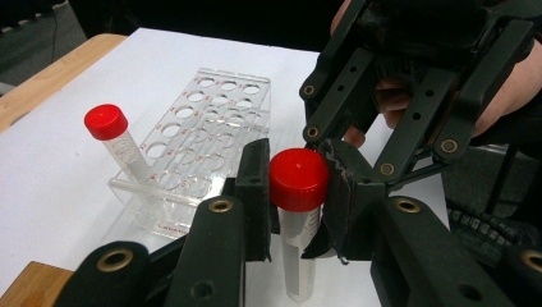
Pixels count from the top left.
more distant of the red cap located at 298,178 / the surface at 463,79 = surface at 463,79
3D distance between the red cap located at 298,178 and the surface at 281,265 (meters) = 0.172
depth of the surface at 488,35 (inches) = 3.9
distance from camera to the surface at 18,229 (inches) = 9.8
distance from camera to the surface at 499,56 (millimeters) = 95
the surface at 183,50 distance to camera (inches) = 17.9
